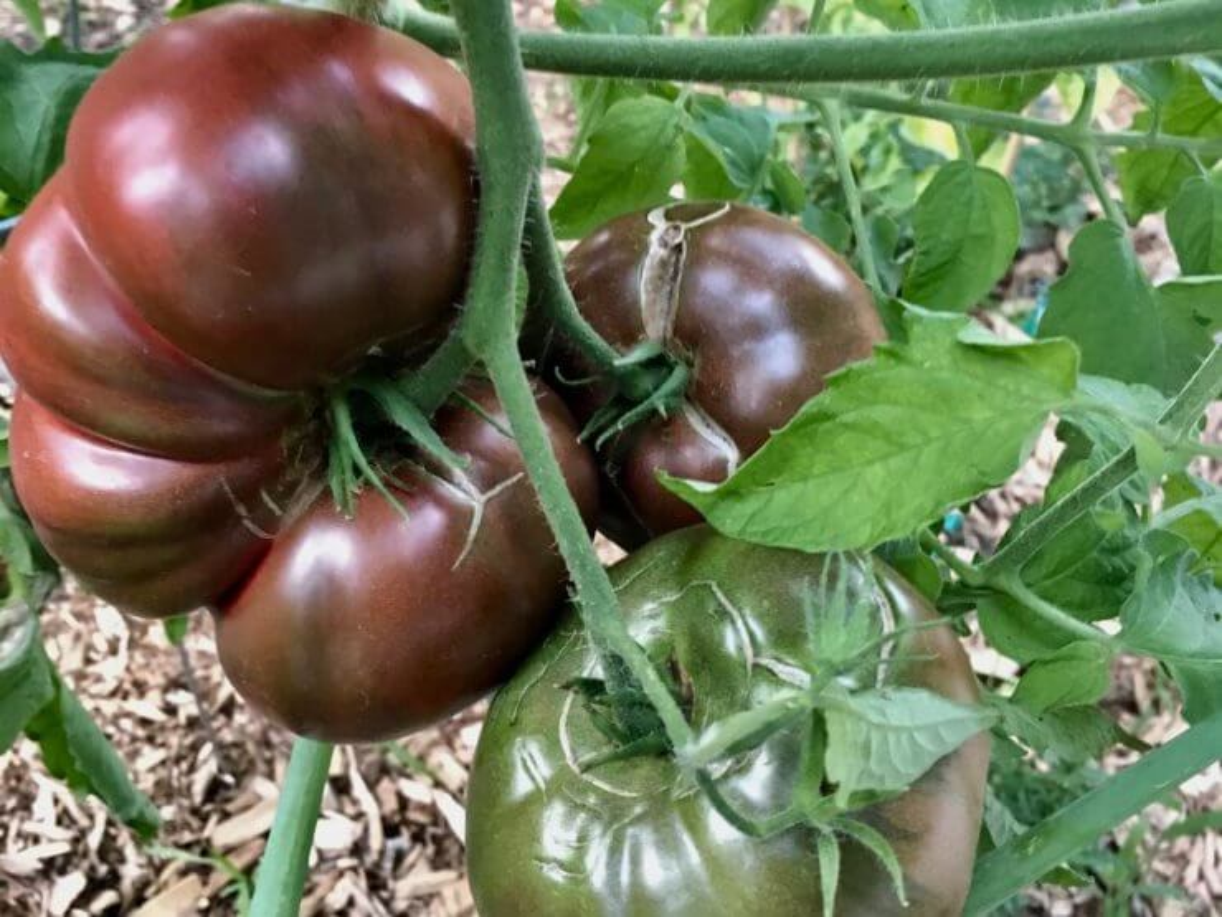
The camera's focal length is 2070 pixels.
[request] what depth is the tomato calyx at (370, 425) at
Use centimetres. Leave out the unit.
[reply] 36.0
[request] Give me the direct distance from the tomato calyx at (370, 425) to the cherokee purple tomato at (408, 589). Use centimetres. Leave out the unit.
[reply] 3.0
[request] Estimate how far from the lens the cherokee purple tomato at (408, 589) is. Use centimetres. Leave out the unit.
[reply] 35.1
